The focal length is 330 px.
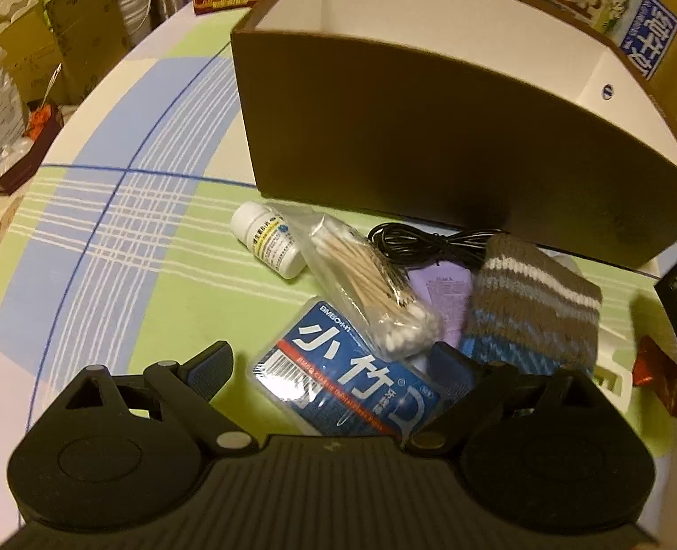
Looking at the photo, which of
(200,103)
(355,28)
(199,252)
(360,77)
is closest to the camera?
(360,77)

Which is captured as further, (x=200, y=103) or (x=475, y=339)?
(x=200, y=103)

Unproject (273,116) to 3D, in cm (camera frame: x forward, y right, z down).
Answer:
(14.9, -3.2, -7.8)

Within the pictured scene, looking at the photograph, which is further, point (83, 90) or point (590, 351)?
point (83, 90)

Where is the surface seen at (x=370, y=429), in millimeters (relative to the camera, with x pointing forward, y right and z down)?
(133, 14, 67)

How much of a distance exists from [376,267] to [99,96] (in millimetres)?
353

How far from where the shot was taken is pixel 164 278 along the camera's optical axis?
18.4 cm

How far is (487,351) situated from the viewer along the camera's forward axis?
0.434 ft

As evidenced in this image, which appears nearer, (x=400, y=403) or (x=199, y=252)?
(x=400, y=403)

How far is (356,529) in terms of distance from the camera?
0.131 feet

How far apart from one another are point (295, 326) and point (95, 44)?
3.791ft

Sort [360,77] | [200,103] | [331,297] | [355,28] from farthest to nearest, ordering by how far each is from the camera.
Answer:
[355,28] → [200,103] → [331,297] → [360,77]

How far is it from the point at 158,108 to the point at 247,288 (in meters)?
0.207

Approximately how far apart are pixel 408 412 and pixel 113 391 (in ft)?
0.382

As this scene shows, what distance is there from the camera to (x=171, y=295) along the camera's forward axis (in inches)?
7.09

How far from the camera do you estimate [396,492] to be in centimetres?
4.8

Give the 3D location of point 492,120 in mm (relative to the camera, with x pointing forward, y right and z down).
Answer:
(128, 71, -70)

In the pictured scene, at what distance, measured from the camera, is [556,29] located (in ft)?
0.745

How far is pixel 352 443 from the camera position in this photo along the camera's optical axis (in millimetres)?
62

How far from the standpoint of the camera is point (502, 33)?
257 mm

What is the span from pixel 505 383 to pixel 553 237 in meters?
0.168

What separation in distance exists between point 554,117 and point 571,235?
113 mm

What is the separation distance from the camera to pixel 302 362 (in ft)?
0.470
